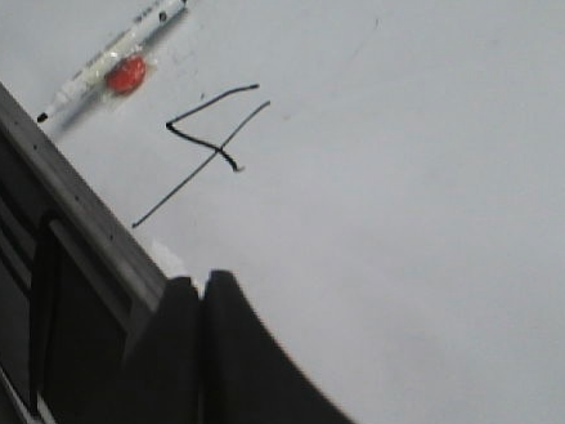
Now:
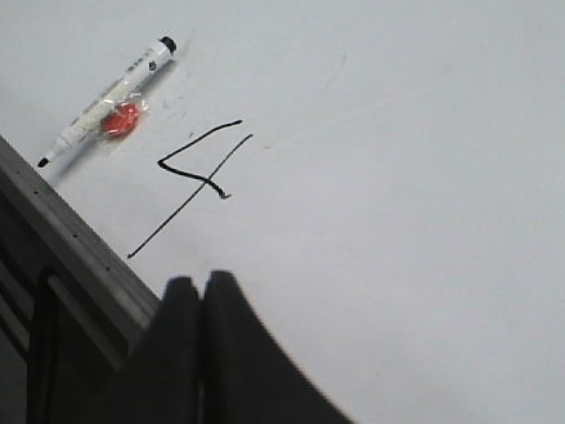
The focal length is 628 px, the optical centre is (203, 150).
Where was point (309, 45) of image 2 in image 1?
[336, 3]
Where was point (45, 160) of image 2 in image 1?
[45, 115]
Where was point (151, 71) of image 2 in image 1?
[161, 22]
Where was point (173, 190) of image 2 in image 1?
[182, 156]
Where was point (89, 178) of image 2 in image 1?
[92, 135]
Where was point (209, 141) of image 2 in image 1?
[222, 105]
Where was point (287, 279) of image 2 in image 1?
[300, 267]
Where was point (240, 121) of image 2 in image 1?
[256, 86]
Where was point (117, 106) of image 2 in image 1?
[123, 60]
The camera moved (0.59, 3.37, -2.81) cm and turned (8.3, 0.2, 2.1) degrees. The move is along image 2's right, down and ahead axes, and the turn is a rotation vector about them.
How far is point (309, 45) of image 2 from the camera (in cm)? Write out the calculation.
In image 1: (336, 3)
Lens distortion: small
With the camera's turn undone = (336, 3) rotated by (-8.3, -0.2, -2.1) degrees = (327, 92)
Disparity in y = 92 − 45 = 47 px
Pixels from centre = 92 − 150 = -58 px
Depth = (focal length × move down − pixels from centre × move ahead) / disparity = (628 × 3.37 − (-58) × (-2.81)) / 47 = (2116.36 − 162.98) / 47 = 1953.38 / 47 = 41.6 cm
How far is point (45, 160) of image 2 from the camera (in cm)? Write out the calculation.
In image 1: (45, 115)
Lens distortion: small
With the camera's turn undone = (45, 115) rotated by (-8.3, -0.2, -2.1) degrees = (43, 212)
Disparity in y = 212 − 160 = 52 px
Pixels from centre = 212 − 150 = 62 px
Depth = (focal length × move down − pixels from centre × move ahead) / disparity = (628 × 3.37 − 62 × (-2.81)) / 52 = (2116.36 − (-174.22)) / 52 = 2290.58 / 52 = 44.0 cm
